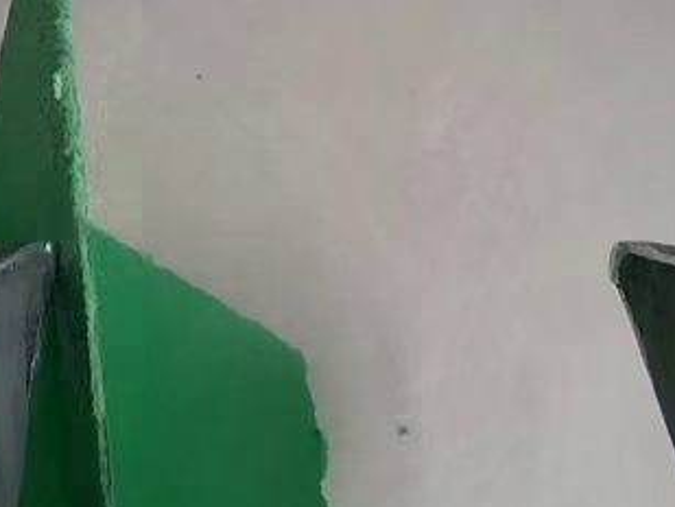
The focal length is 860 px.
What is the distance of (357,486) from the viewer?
0.13 metres

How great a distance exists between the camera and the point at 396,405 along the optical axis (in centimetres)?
13.8

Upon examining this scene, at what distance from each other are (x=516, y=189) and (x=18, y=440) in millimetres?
102

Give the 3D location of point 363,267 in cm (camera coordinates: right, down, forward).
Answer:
(0.4, 0.2, 14.8)

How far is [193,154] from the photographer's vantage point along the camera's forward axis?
0.498 feet

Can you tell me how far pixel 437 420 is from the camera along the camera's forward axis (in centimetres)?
13.8

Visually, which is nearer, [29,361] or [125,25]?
[29,361]

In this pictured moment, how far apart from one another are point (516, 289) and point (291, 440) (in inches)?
1.86

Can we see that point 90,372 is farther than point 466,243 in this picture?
No

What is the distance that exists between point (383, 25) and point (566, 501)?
9.4cm

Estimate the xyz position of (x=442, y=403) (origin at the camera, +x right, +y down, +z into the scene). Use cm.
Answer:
(1.6, 2.3, 14.0)

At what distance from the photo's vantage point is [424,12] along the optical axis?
0.569 ft

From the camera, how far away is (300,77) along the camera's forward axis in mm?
163

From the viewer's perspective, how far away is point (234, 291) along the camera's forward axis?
0.14 meters

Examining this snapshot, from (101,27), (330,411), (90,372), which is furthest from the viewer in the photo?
(101,27)

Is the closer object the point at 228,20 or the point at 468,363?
the point at 468,363

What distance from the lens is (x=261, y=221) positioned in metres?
0.15

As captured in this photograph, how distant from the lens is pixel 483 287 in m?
0.15

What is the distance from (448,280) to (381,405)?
0.03m

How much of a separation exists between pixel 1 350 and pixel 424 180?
9.2 centimetres

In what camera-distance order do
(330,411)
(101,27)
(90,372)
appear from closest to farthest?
1. (90,372)
2. (330,411)
3. (101,27)

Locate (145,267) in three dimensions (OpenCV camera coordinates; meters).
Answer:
(-0.032, 0.002, 0.139)

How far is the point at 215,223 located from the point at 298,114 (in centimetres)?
2.8
